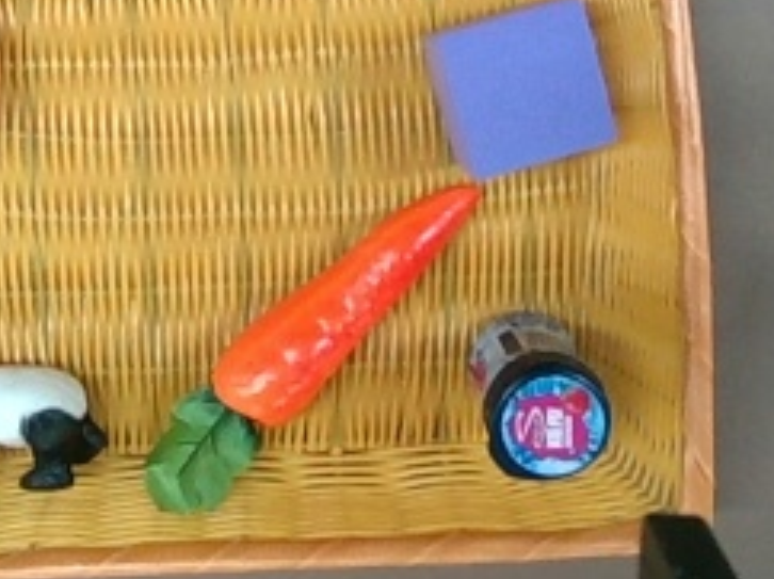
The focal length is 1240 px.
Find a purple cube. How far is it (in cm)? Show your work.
Location: (522, 97)
Edges: (444, 111), (601, 66)
Size in the image = √((601 - 444)² + (111 - 66)²) = 163 px
Physical size ≈ 6.5 cm
Distance from the camera = focal length · physical size / size in the image = 1240 · 6.5 / 163 = 49.4 cm
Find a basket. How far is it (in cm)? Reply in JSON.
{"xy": [219, 103], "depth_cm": 55.5}
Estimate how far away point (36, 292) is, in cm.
55.8
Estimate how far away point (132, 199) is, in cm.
55.6
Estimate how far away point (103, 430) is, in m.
0.564
